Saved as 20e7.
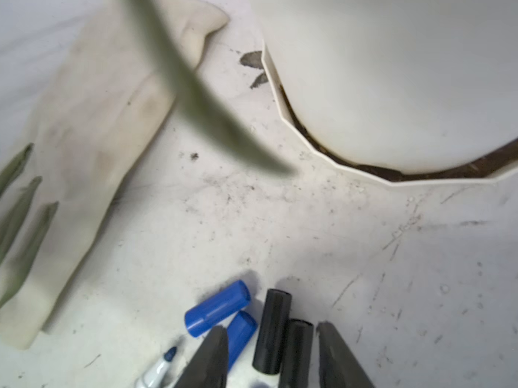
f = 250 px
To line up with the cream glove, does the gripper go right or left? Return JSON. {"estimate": "left"}
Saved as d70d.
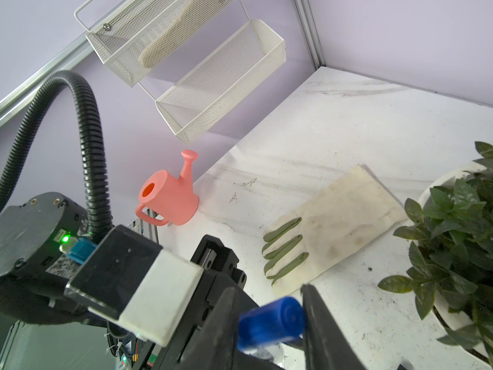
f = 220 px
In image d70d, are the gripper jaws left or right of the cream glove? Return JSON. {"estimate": "left"}
